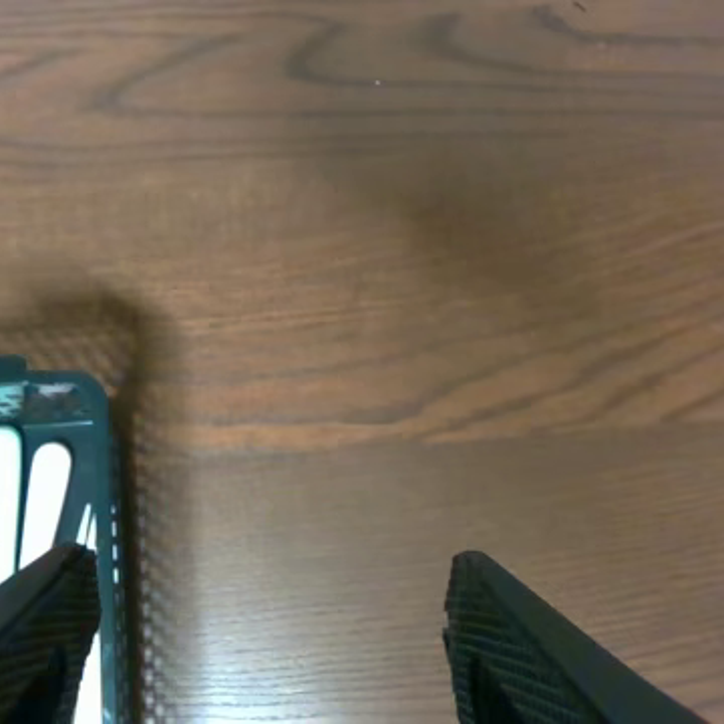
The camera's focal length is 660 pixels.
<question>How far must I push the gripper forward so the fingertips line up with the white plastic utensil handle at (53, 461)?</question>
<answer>251 mm</answer>
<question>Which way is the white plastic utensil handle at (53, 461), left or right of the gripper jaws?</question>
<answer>left</answer>
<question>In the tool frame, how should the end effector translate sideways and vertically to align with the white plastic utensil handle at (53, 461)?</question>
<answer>128 mm left, 143 mm down</answer>
